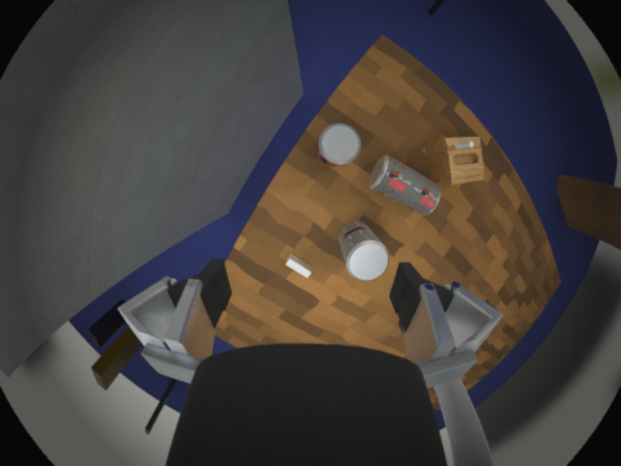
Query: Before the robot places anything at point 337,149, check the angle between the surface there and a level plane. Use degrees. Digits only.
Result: 0
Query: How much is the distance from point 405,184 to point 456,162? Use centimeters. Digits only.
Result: 12
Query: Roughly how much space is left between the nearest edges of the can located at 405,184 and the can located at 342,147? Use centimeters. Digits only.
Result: 6
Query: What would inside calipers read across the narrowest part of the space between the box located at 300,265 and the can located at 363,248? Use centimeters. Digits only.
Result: 7
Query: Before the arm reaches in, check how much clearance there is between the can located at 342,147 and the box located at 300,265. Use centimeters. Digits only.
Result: 19
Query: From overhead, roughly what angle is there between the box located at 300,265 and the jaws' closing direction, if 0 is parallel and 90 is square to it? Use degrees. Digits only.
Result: 34
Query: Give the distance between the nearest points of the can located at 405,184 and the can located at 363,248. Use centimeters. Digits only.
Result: 6
